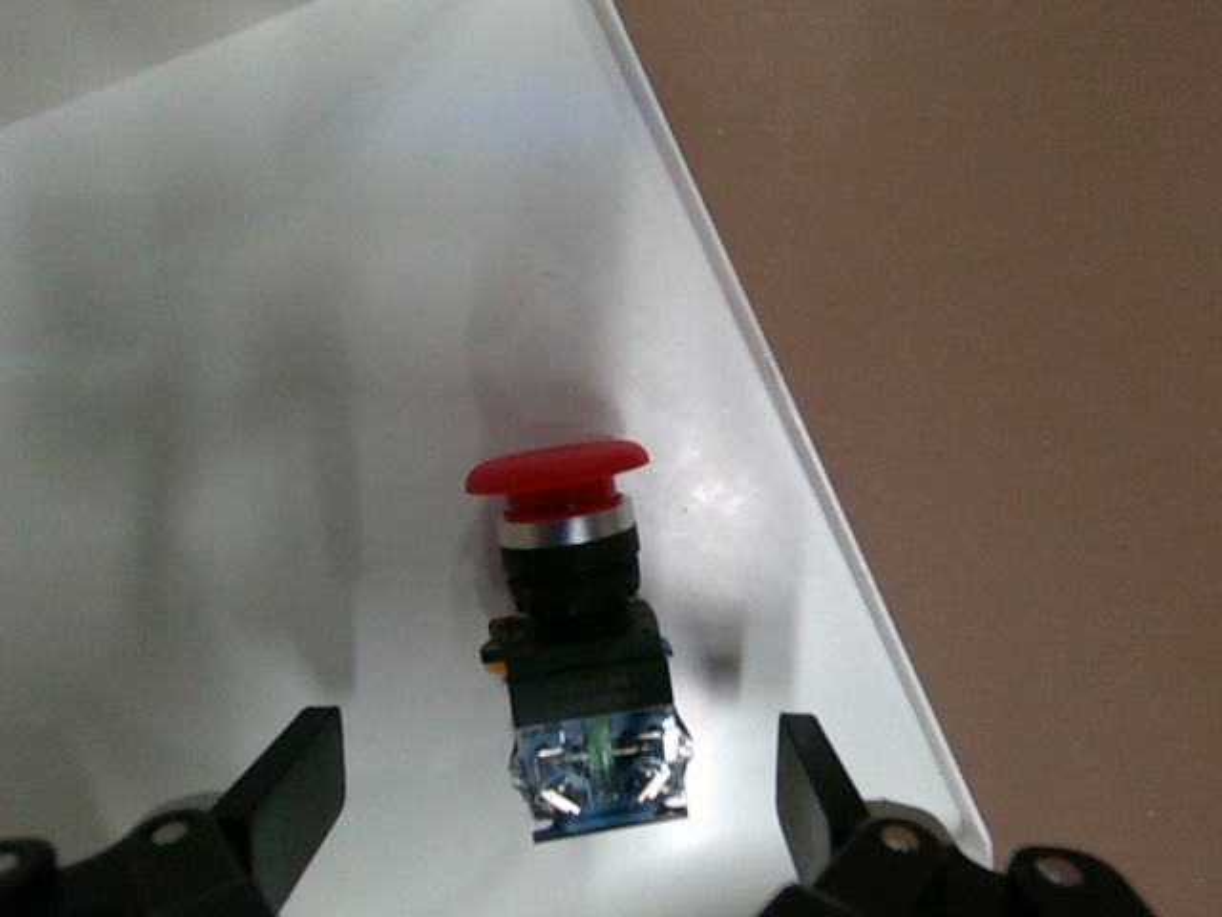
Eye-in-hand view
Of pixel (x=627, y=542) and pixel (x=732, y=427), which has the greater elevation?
Pixel (x=627, y=542).
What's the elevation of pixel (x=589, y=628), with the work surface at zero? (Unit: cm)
2.7 cm.
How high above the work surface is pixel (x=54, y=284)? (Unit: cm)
0.0 cm.
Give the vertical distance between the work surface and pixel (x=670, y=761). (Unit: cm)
2.9 cm.
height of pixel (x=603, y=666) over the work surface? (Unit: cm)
3.1 cm.
